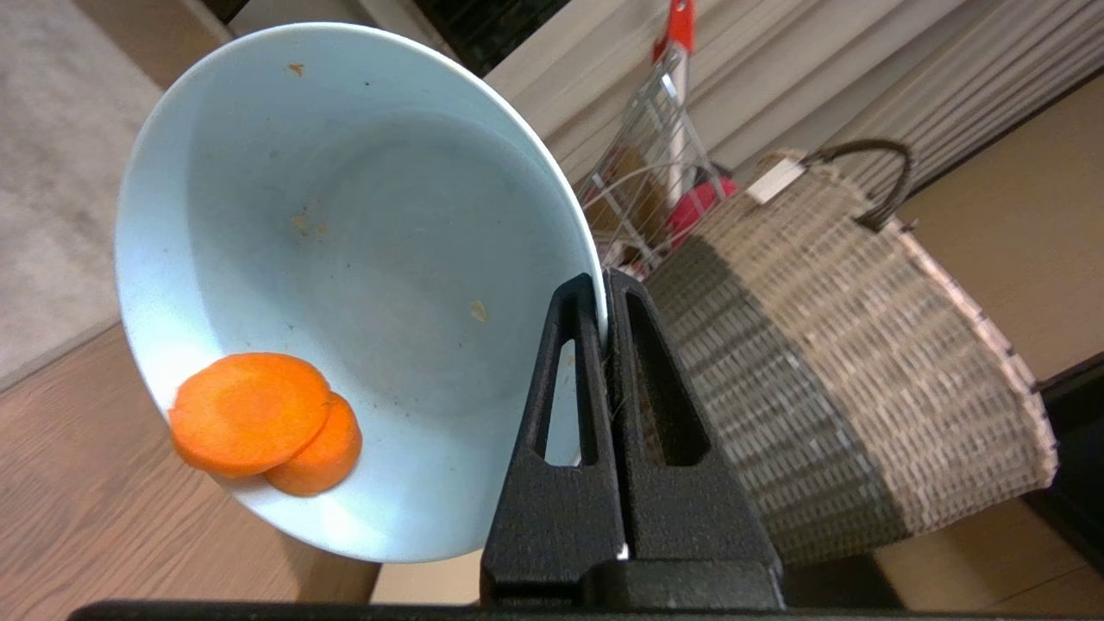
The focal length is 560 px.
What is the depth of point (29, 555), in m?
0.577
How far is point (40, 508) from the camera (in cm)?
60.7
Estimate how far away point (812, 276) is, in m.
0.509
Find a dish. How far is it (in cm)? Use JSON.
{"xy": [344, 260], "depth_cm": 26.6}
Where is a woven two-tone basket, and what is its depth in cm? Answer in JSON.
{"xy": [846, 363], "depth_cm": 49.2}
